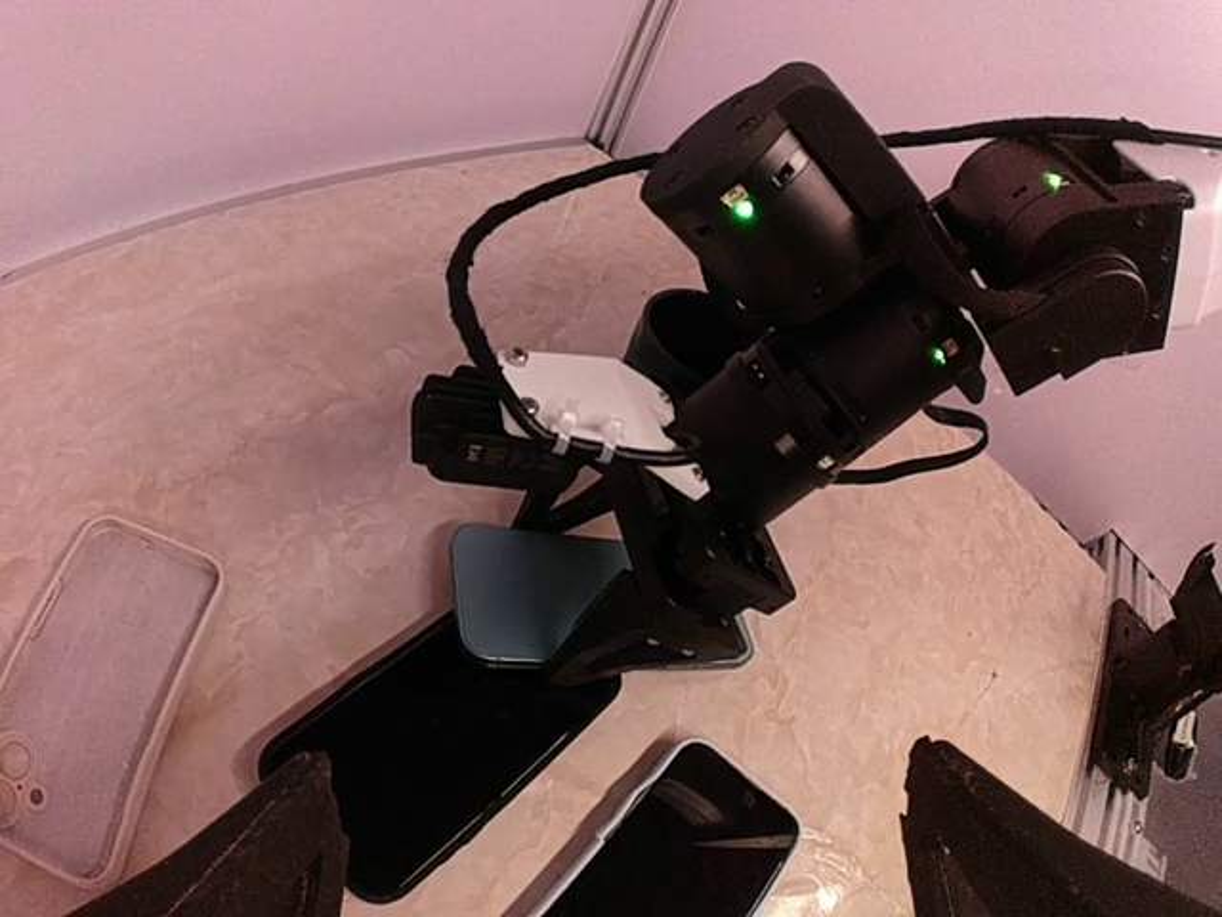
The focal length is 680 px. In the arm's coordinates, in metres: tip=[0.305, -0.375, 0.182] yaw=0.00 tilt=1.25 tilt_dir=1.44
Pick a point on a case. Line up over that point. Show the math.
Case: pixel (96, 673)
Where the gripper would land: (464, 902)
Error right in the image ~ -0.163 m
Error up in the image ~ 0.057 m
Image right, in the arm's axes = (cos(yaw), sin(yaw)) = (cos(0.00), sin(0.00)) = (1.000, 0.000)
Image up, in the arm's axes = (-sin(yaw), cos(yaw)) = (0.000, 1.000)
Move = error right * image right + error up * image up = -0.163 * (1.000, 0.000) + 0.057 * (0.000, 1.000) = (-0.163, 0.057) m
Goal = tip + move = (0.305, -0.375) + (-0.163, 0.057) = (0.142, -0.318) m
Length of the move = sqrt((-0.163)**2 + 0.057**2) = 0.173 m
Lined up to begin with (within 0.02 m)? 0.173 >= 0.02, so no
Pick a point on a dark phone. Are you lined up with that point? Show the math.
Dark phone: pixel (434, 736)
Where the gripper would land: (464, 902)
Error right in the image ~ -0.018 m
Error up in the image ~ 0.063 m
Image right, in the arm's axes = (cos(yaw), sin(yaw)) = (cos(0.00), sin(0.00)) = (1.000, 0.000)
Image up, in the arm's axes = (-sin(yaw), cos(yaw)) = (0.000, 1.000)
Move = error right * image right + error up * image up = -0.018 * (1.000, 0.000) + 0.063 * (0.000, 1.000) = (-0.018, 0.063) m
Goal = tip + move = (0.305, -0.375) + (-0.018, 0.063) = (0.287, -0.312) m
Length of the move = sqrt((-0.018)**2 + 0.063**2) = 0.066 m
Lined up (within 0.02 m)? 0.066 >= 0.02, so no
